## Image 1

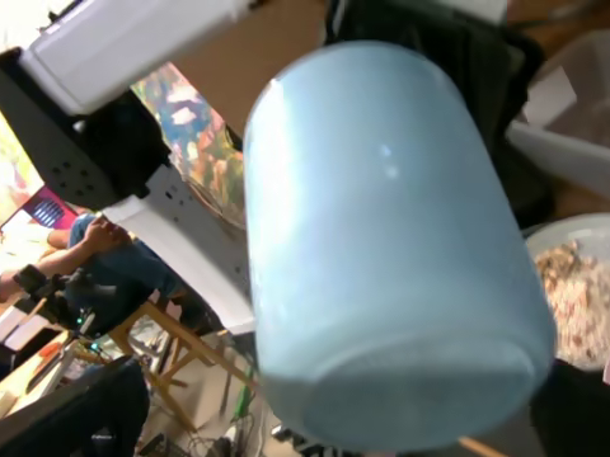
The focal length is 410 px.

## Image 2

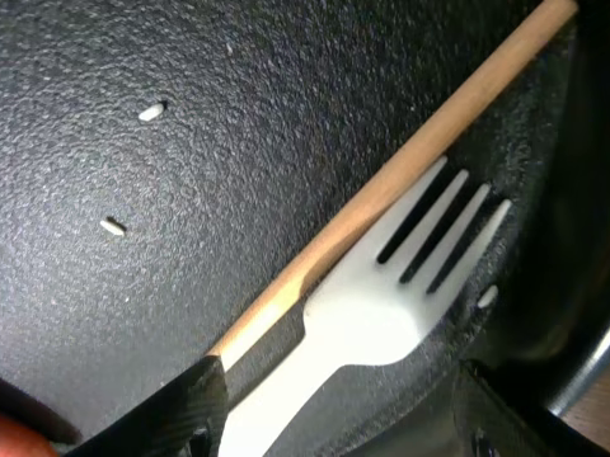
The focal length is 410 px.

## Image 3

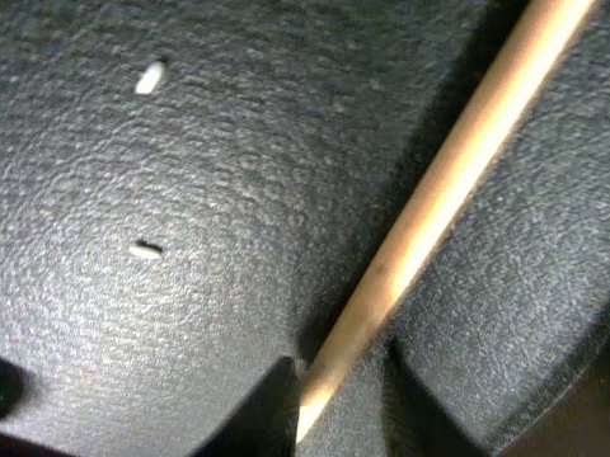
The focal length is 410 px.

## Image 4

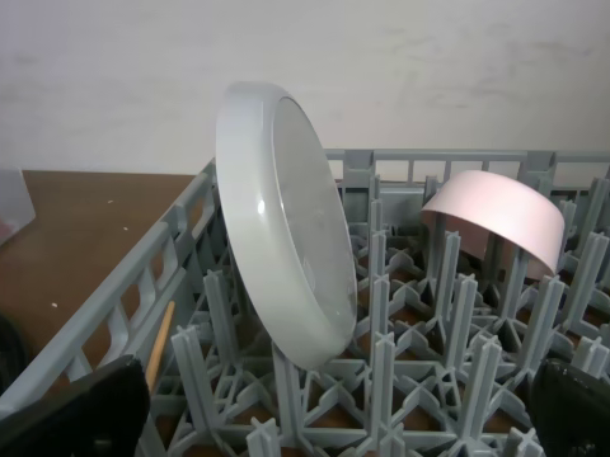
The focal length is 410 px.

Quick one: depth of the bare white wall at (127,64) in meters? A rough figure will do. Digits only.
0.61
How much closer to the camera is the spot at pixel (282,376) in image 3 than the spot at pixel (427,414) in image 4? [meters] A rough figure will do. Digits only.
0.18
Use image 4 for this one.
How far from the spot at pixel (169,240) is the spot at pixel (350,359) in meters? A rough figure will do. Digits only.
0.16
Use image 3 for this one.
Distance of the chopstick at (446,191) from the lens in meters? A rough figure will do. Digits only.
0.07
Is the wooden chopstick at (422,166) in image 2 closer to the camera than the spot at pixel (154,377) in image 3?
Yes
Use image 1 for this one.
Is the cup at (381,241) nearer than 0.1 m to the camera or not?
Yes
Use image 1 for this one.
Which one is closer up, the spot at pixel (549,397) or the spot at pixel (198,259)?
spot at pixel (549,397)
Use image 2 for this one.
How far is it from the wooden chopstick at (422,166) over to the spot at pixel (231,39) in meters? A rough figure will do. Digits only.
0.04
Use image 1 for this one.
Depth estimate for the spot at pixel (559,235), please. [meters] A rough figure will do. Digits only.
0.46
